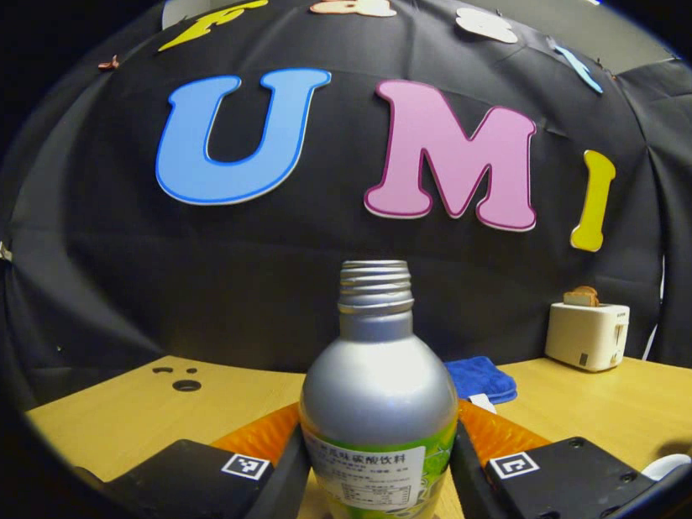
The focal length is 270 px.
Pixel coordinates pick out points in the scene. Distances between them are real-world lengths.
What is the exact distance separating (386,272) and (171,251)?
0.464 m

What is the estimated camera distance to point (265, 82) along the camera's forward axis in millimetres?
382

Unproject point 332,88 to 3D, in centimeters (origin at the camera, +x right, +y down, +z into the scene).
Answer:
(-3.5, -35.3, 39.6)

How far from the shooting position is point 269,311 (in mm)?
447

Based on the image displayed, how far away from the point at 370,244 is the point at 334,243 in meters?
0.058

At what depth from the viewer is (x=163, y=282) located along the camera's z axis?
16.62 inches

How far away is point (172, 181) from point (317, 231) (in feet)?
0.930

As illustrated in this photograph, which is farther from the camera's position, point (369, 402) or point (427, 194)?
point (427, 194)

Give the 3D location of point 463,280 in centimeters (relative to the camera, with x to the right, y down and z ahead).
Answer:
(21.4, 4.2, 45.7)

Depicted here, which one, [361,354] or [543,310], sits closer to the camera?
[361,354]

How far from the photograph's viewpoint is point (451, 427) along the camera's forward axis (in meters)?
0.072

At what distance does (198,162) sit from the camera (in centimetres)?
38.0

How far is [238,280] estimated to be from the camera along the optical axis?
431 mm

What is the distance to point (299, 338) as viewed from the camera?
0.460m

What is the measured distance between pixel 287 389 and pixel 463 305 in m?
0.370

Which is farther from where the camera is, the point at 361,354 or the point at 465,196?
the point at 465,196

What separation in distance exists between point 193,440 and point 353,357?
31.6cm

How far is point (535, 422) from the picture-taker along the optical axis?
0.238m

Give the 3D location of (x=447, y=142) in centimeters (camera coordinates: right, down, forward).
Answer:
(16.9, -23.6, 40.5)

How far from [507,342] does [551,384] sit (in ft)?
0.523

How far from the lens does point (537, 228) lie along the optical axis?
0.444 meters
